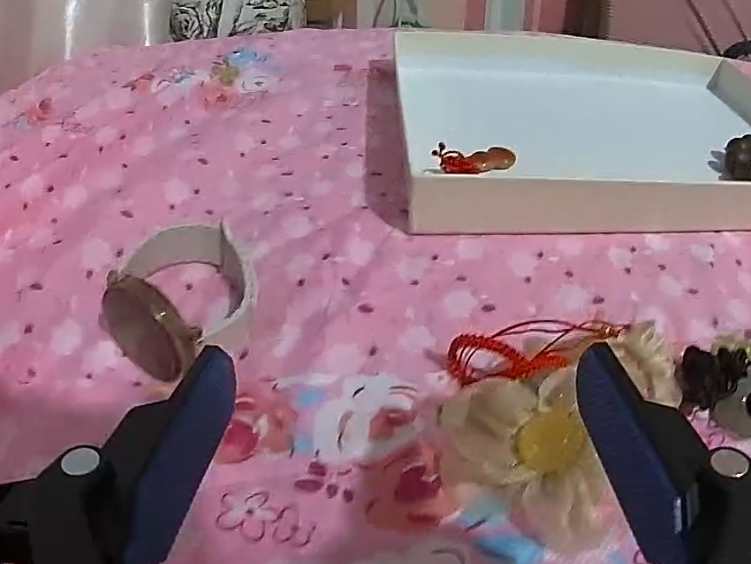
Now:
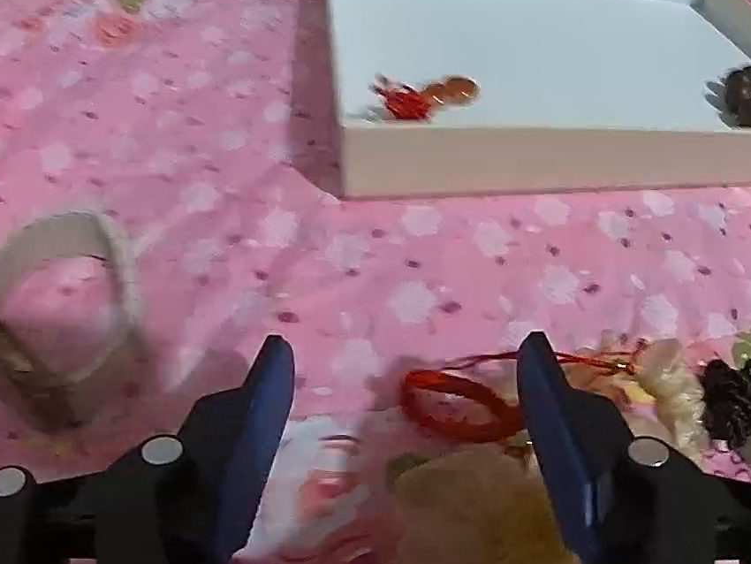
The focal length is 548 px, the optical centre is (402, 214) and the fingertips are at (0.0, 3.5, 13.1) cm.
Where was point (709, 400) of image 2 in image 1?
[685, 373]
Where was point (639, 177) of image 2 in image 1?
[643, 223]
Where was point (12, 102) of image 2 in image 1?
[127, 146]
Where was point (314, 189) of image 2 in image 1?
[386, 226]
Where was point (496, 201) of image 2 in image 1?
[527, 239]
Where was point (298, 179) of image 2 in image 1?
[373, 217]
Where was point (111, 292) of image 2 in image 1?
[227, 287]
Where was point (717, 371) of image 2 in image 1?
[693, 352]
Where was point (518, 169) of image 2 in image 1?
[546, 213]
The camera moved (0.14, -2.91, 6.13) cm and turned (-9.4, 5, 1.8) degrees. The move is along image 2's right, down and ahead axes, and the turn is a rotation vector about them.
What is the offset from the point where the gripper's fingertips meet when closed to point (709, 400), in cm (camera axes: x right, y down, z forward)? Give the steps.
Match in image 1: (685, 373)
Lens distortion: significant, but it mostly cancels in the depth
With the camera's turn undone = (685, 373) rotated by (9.4, -5, -1.8) degrees = (622, 267)
Disparity in y = 267 − 400 = -133 px
Pixels from centre = 267 − 214 = 53 px
Depth = (focal length × move down − pixels from centre × move ahead) ÷ disparity = (548 × (-2.91) − 53 × 6.13) ÷ (-133) = (-1594.68 − 324.89) ÷ (-133) = -1919.57 ÷ (-133) = 14.4 cm
Right of the camera ≈ 9.5 cm
Down from the camera ≈ 5.8 cm
From the fingertips = (right, down, depth) − fingertips = (9.5, 5.8, 14.4) − (0.0, 3.5, 13.1) = (9.5, 2.3, 1.3) cm
Between the fingers? no
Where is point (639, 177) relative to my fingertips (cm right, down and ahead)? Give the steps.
Match in image 1: (643, 223)
Lens distortion: significant, but it mostly cancels in the depth
With the camera's turn undone = (643, 223) rotated by (9.4, -5, -1.8) degrees = (589, 127)
Disparity in x = 589 − 639 = -50 px
Pixels from centre = 589 − 402 = 187 px
Depth = (focal length × move right − pixels from centre × move ahead) ÷ disparity = (548 × 0.14 − 187 × 6.13) ÷ (-50) = (76.72 − 1146.31) ÷ (-50) = -1069.59 ÷ (-50) = 21.4 cm
Right of the camera ≈ 9.9 cm
Down from the camera ≈ -1.5 cm
From the fingertips = (right, down, depth) − fingertips = (9.9, -1.5, 21.4) − (0.0, 3.5, 13.1) = (9.9, -5.0, 8.3) cm
Between the fingers? no
